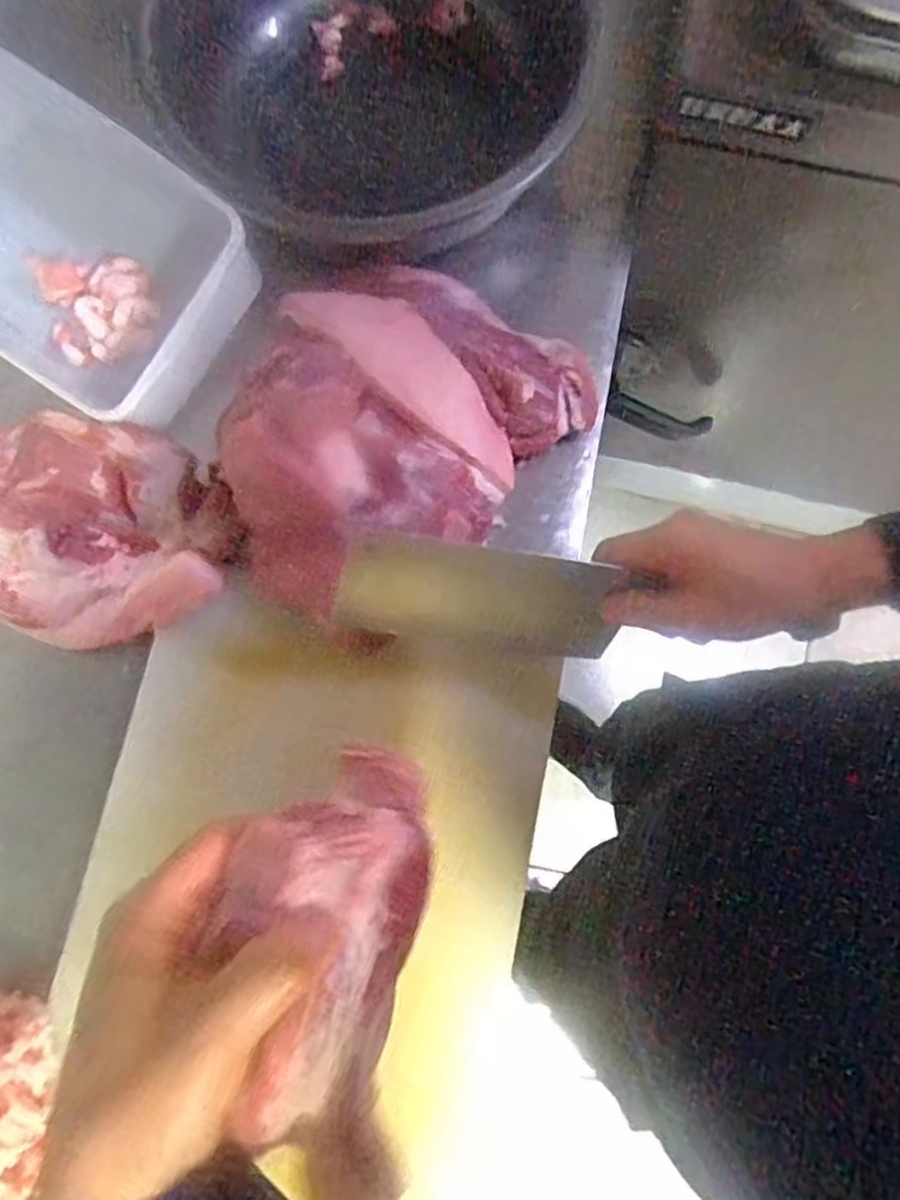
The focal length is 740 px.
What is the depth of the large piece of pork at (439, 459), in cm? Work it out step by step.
Edges: (218, 423), (594, 423)
Real span ≈ 25.8 cm
Span in pixels = 594 - 218 = 376 px
Distance from the camera = focal length * real span / span in pixels = 740 * 25.8 / 376 = 50.8 cm
